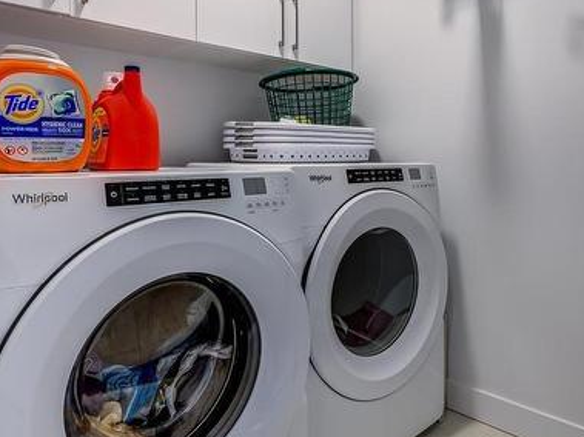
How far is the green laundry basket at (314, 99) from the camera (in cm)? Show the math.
Edge pixels: (258, 84), (353, 92)
Physical size: about 34.0 cm
Size in the image = sqrt((353 - 258)^2 + (92 - 84)^2) = 95 px
Focal length: about 460 px
Depth = focal length * physical size / size in the image = 460 * 34.0 / 95 = 164.6 cm
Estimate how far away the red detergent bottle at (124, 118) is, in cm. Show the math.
Edge pixels: (126, 65), (126, 171)
Physical size: about 22.8 cm
Size in the image = 171 - 65 = 106 px
Depth = focal length * physical size / size in the image = 460 * 22.8 / 106 = 98.9 cm
